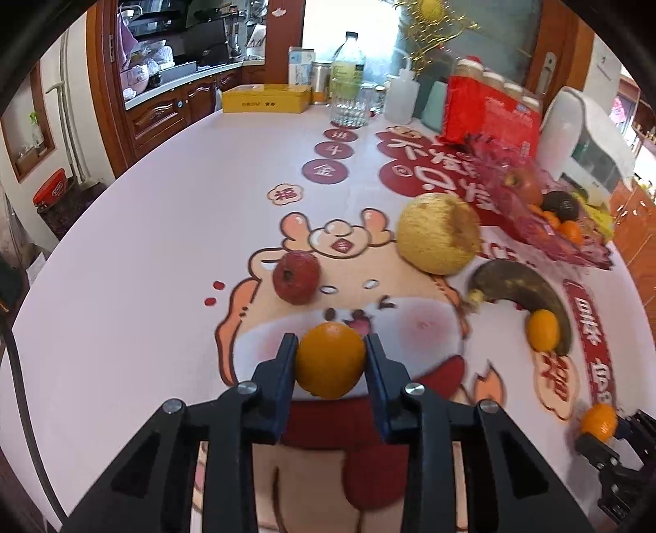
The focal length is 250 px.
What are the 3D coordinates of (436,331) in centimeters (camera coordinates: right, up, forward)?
(7.7, -3.8, 16.4)

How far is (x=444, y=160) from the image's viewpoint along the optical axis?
356 millimetres

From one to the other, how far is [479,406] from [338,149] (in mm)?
343

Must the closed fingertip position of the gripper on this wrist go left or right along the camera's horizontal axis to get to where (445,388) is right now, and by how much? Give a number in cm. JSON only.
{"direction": "right", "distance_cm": 7.7}

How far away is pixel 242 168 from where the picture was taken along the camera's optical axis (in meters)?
0.271

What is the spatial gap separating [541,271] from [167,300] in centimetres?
38.0

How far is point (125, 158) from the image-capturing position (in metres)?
0.740

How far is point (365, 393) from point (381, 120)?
520 mm

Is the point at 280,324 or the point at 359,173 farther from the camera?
the point at 359,173

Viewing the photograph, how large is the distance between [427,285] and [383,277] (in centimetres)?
3.7

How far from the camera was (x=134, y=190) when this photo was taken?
0.786ft

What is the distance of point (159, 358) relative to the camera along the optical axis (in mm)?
132

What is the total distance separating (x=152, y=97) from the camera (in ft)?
2.535

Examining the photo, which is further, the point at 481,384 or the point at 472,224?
the point at 472,224

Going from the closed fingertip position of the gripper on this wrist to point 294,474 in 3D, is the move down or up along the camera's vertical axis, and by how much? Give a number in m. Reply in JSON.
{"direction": "down", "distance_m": 0.069}

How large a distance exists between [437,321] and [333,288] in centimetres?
8.0

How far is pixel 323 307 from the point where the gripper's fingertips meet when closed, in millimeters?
41

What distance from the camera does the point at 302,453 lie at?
111 millimetres

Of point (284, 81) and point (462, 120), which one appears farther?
point (284, 81)

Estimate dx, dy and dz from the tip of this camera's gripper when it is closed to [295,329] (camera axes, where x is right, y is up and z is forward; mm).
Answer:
(-19, 2, 26)

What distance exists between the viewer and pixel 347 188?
25.9 centimetres

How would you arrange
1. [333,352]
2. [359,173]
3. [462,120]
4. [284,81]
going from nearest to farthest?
[333,352] → [359,173] → [462,120] → [284,81]

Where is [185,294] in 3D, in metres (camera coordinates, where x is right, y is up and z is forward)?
(-0.102, -0.012, 0.162)

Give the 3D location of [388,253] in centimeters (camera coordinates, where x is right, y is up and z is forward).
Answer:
(5.1, 2.0, 20.5)

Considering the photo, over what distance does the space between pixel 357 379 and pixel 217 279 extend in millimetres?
124

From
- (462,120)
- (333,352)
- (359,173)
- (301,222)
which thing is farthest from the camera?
(462,120)

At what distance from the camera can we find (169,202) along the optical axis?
8.87 inches
